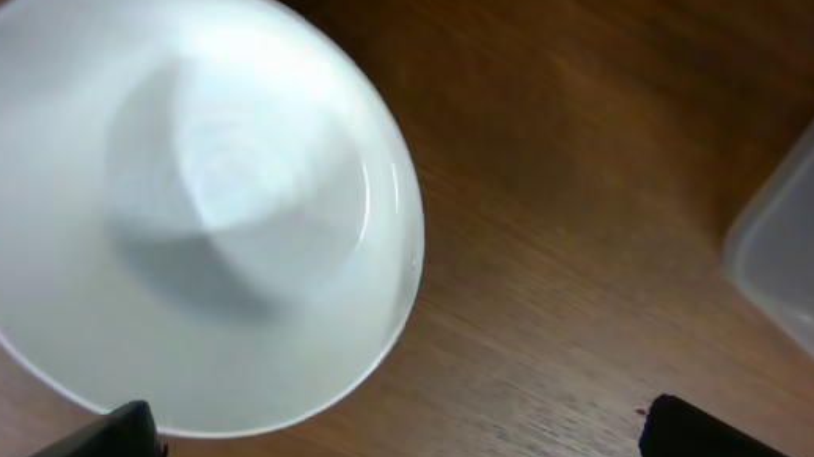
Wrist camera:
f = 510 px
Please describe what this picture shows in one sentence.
A glossy white bowl or dish rests on a brown wooden surface, with part of a pale, translucent object at the right edge and two dark gripper tips at the bottom.
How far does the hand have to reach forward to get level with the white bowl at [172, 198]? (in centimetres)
8.8cm.
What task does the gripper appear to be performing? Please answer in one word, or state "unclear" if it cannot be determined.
Unclear
